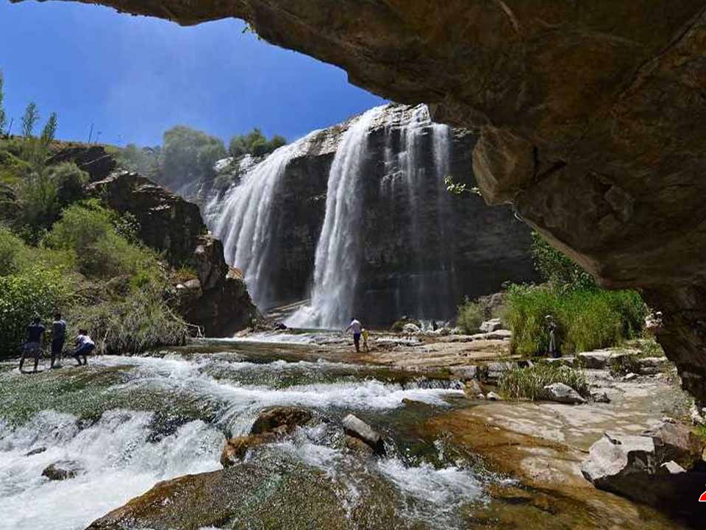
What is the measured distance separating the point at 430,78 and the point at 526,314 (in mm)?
13224

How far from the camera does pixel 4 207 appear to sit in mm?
36493

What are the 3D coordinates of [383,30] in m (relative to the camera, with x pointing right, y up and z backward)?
(0.24, 1.97, -3.84)

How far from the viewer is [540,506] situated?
509cm

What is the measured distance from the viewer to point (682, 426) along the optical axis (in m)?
6.25

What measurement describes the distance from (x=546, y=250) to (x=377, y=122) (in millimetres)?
24254

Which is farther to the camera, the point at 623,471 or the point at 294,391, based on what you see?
the point at 294,391

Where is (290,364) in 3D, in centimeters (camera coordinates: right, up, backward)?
(-203, -318, -1437)

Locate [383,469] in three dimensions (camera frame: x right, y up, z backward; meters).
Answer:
(0.38, -2.72, -6.08)

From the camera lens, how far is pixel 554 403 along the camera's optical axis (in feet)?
33.3

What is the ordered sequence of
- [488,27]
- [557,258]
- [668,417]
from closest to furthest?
[488,27] < [668,417] < [557,258]

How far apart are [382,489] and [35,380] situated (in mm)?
9889

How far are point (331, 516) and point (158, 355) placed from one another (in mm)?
13660

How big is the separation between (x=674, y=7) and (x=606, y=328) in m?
13.3

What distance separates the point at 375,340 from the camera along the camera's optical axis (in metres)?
23.0

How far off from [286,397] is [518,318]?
968cm

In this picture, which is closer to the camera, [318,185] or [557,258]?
[557,258]

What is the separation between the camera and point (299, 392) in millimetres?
10098

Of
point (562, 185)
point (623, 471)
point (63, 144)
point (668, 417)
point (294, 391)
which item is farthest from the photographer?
point (63, 144)

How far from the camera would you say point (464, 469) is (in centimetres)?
628

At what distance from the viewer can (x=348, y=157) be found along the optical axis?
43.5 m

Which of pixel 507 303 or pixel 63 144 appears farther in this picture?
pixel 63 144

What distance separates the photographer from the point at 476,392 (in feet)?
36.3
